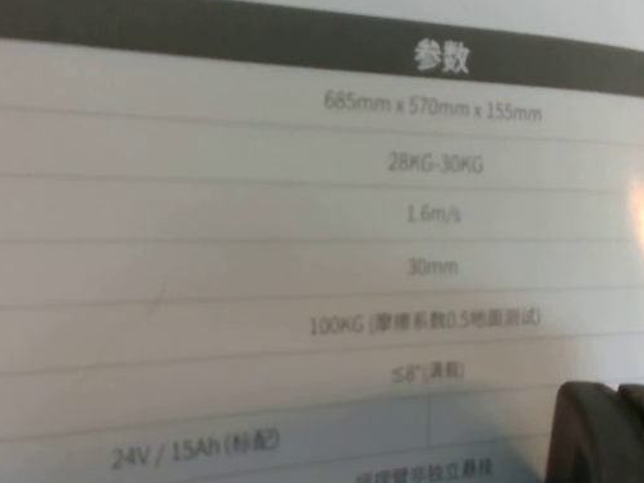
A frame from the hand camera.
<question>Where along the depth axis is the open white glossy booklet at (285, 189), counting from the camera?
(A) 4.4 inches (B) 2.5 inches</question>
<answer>A</answer>
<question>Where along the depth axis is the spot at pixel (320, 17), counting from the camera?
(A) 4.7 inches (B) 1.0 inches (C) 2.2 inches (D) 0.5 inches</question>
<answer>A</answer>
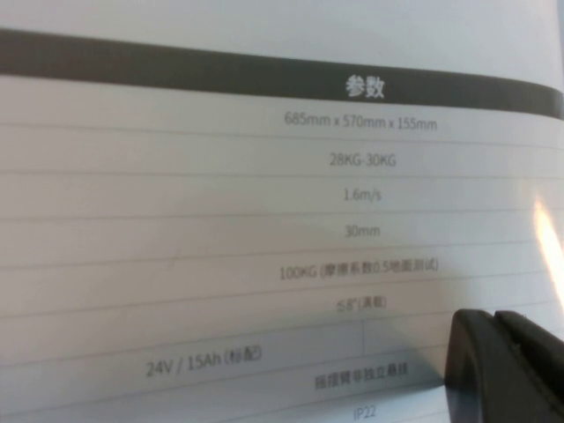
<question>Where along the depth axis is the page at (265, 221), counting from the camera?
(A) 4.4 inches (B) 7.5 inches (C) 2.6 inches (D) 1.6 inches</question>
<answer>A</answer>
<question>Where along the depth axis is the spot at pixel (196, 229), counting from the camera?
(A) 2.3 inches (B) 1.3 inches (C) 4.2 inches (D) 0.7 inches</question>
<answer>C</answer>
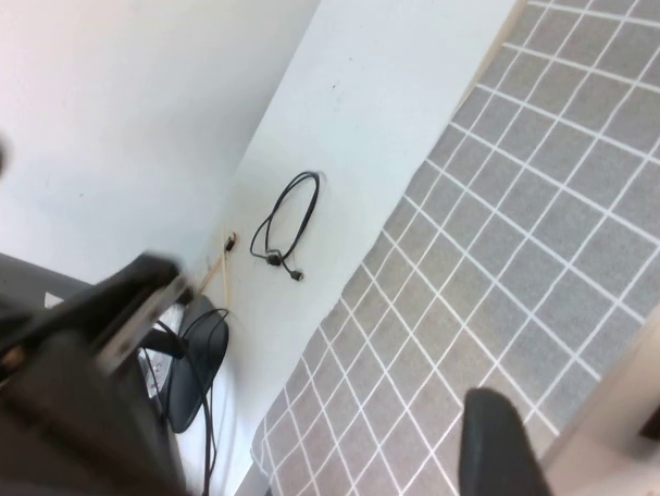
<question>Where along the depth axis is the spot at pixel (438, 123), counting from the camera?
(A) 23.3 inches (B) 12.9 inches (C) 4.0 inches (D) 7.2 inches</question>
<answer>A</answer>
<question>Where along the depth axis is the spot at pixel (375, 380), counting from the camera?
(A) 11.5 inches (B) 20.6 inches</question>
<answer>B</answer>
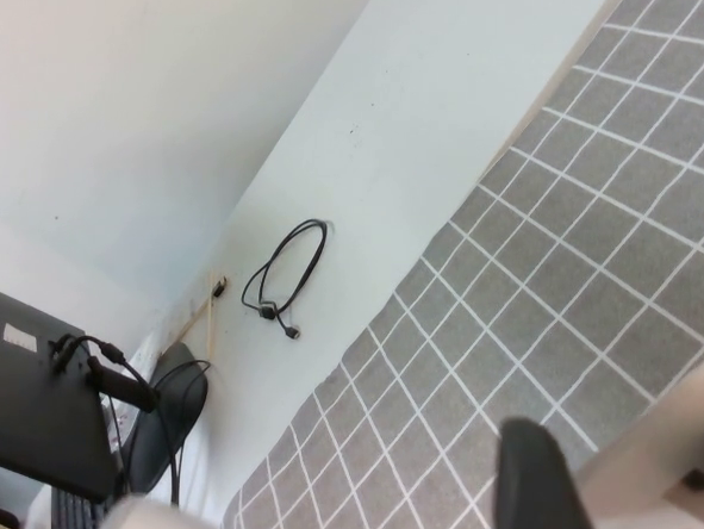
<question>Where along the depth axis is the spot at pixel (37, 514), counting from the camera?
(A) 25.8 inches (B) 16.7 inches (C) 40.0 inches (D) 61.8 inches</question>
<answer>C</answer>
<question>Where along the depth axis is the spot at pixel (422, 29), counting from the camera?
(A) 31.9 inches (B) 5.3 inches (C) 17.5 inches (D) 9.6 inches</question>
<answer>A</answer>
